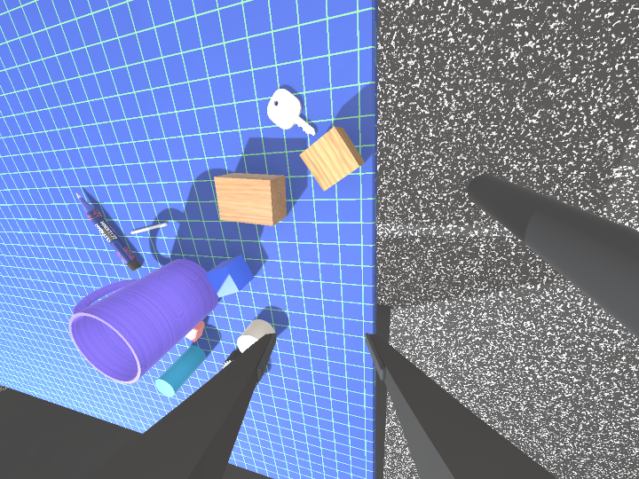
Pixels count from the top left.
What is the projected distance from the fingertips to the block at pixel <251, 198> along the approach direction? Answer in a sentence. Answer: The forward distance from the fingertips along the gripper's axis to the block at pixel <251, 198> is 0.069 meters.
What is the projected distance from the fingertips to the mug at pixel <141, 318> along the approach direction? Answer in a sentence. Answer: The forward distance from the fingertips along the gripper's axis to the mug at pixel <141, 318> is 0.076 meters.
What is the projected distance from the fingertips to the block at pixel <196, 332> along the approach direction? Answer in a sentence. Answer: The forward distance from the fingertips along the gripper's axis to the block at pixel <196, 332> is 0.177 meters.
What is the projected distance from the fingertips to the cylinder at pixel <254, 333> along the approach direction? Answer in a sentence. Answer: The forward distance from the fingertips along the gripper's axis to the cylinder at pixel <254, 333> is 0.135 meters.
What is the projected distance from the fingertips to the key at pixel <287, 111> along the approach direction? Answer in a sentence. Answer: The forward distance from the fingertips along the gripper's axis to the key at pixel <287, 111> is 0.064 meters.
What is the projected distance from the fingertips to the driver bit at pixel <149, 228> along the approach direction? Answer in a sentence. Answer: The forward distance from the fingertips along the gripper's axis to the driver bit at pixel <149, 228> is 0.153 meters.
